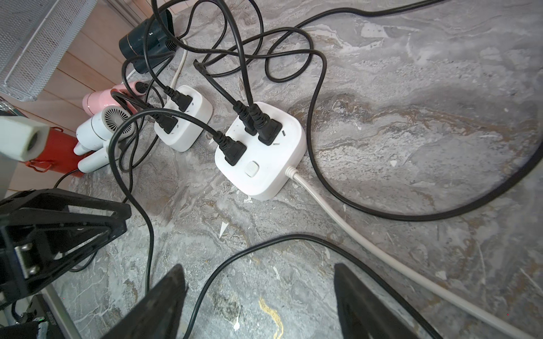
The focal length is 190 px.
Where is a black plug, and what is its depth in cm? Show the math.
Position in the image: (232, 149)
Opposite edges: (213, 137), (240, 157)
Size in the image = √((240 − 213)² + (157 − 137)²) = 34 px
Real size ≈ 3.7 cm
Distance from the camera = focal length × real size ÷ size in the image = 190 × 3.7 ÷ 34 = 20.7 cm
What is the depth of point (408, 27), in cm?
21.4
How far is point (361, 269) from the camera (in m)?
0.163
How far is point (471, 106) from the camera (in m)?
0.164
